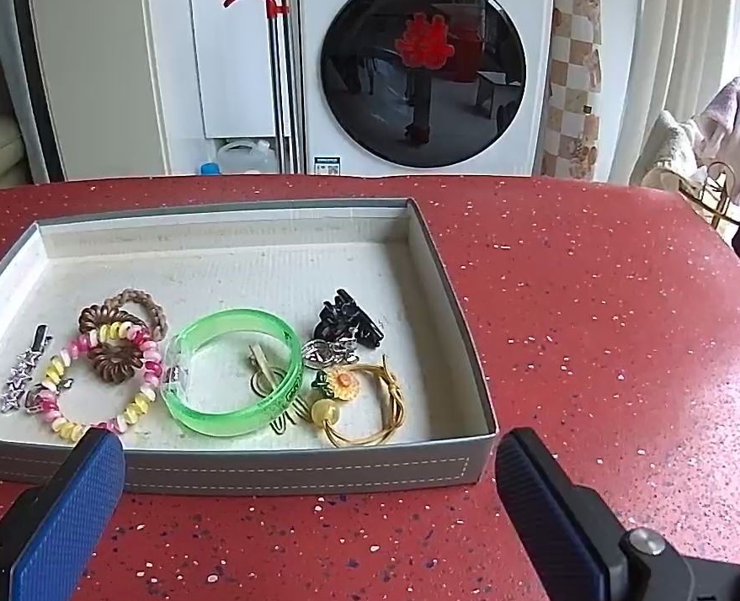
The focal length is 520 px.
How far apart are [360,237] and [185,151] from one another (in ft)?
2.88

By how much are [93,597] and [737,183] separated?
3.165 feet

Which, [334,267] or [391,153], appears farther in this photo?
[391,153]

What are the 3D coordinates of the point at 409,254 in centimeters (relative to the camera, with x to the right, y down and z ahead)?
(2.8, -3.2, 36.5)

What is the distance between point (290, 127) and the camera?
1.21m

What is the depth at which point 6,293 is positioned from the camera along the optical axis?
292mm

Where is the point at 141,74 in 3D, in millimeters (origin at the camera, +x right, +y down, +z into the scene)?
(-431, -440, 862)

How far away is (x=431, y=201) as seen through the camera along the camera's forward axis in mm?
441

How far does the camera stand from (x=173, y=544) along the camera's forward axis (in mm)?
191

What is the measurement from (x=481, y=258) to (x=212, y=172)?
0.97 m

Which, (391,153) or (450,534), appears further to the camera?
(391,153)

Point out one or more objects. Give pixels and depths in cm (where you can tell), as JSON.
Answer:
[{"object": "green bangle", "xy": [191, 408]}, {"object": "yellow flower tie", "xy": [355, 396]}, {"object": "grey tray", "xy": [288, 471], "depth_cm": 20.1}, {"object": "pink-and-yellow coil bracelet", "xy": [145, 400]}, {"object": "silver star hair clip", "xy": [18, 387], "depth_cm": 24.2}]

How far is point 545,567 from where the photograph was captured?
0.09 m

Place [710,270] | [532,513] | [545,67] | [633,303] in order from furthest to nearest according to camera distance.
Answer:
[545,67]
[710,270]
[633,303]
[532,513]

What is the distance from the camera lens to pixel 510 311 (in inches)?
12.84

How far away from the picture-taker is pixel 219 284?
33.1 cm

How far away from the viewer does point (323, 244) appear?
1.224 ft

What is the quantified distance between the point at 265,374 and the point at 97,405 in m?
0.09
